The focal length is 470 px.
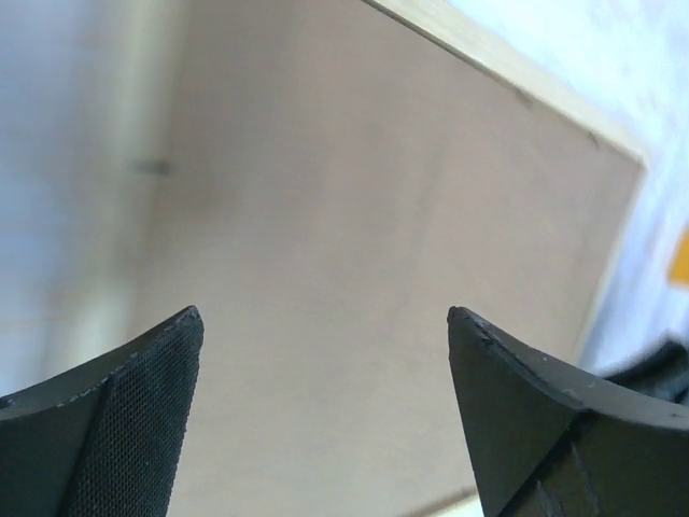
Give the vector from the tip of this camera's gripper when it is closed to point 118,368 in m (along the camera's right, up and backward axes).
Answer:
(-0.038, -0.003, 0.059)

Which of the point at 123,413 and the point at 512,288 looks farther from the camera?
the point at 512,288

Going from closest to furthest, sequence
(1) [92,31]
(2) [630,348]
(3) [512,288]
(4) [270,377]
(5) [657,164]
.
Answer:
(1) [92,31]
(4) [270,377]
(3) [512,288]
(5) [657,164]
(2) [630,348]

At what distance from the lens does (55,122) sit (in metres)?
0.142

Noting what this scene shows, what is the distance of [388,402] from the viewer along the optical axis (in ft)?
0.986

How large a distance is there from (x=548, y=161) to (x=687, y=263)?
38.5cm

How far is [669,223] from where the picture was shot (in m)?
0.524

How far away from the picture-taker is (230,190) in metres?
0.186

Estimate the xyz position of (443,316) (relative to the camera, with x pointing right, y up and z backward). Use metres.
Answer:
(0.064, -0.038, -0.308)

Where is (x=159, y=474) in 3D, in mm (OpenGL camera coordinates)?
(-43, -51, -107)

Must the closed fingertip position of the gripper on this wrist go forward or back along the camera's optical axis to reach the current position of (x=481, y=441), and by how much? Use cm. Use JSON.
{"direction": "back", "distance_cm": 3.0}

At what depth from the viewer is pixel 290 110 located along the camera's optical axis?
7.47 inches

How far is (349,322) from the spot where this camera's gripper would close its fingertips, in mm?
107

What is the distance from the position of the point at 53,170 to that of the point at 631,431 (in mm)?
165

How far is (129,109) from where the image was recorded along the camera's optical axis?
0.154 metres

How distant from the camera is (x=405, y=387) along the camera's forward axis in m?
0.307

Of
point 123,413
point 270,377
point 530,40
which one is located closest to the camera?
point 123,413

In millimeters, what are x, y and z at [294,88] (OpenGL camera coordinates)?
(-21, 69, -188)

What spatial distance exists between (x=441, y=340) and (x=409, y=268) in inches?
2.87

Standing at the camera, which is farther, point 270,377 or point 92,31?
point 270,377

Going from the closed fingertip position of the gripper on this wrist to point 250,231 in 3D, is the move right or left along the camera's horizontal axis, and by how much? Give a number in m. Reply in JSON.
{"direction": "left", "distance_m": 0.034}

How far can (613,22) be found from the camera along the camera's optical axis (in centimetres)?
32.5

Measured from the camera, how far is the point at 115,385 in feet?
0.277

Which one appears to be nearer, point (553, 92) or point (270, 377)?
point (270, 377)

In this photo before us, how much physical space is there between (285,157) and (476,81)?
123 millimetres

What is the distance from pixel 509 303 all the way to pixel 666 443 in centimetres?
31.3

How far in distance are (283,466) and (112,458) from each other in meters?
0.195
